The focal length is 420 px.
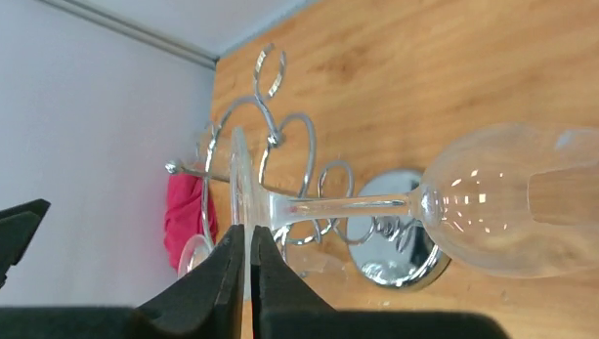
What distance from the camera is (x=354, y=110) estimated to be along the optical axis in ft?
2.03

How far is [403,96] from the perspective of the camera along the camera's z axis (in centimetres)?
56.0

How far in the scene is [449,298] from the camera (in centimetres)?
45.2

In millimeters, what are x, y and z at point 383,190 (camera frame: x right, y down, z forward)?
(102, 26, 527)

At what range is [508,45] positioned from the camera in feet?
1.53

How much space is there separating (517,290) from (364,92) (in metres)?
0.32

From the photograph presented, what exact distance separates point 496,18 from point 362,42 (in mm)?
200

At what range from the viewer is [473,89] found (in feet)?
1.60

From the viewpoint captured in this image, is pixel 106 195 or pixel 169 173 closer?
pixel 106 195

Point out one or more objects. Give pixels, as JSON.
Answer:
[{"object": "rack", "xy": [274, 137]}, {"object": "clear wine glass", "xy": [541, 198]}]

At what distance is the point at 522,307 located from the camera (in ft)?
1.31

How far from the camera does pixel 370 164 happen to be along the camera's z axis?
22.62 inches

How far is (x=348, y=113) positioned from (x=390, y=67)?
3.43 inches

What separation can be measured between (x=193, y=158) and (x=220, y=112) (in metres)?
0.14

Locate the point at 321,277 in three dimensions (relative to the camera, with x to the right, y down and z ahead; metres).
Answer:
(0.031, 0.153, 0.594)

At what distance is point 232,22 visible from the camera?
2.893 ft

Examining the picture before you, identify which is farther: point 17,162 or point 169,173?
point 169,173

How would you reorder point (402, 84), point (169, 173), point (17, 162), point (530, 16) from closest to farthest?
point (530, 16), point (402, 84), point (17, 162), point (169, 173)
